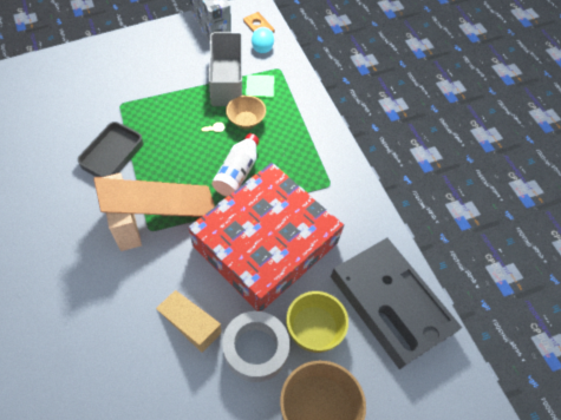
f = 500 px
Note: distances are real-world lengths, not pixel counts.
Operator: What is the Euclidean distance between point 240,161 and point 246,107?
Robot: About 18.4 cm.
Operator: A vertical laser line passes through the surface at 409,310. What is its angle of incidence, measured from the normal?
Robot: About 0 degrees.
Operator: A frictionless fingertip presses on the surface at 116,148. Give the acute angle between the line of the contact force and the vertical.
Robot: About 0 degrees.
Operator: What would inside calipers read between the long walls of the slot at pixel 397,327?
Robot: About 2.8 cm.
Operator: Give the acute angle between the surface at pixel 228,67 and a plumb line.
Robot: About 90 degrees.
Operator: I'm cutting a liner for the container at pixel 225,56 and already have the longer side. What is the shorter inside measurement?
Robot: About 6.9 cm.
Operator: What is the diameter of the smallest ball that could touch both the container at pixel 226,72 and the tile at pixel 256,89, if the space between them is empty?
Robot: About 0.9 cm.
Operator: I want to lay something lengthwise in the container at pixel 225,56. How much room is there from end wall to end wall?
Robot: About 15.0 cm.
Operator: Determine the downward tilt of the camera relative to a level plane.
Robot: About 59 degrees.
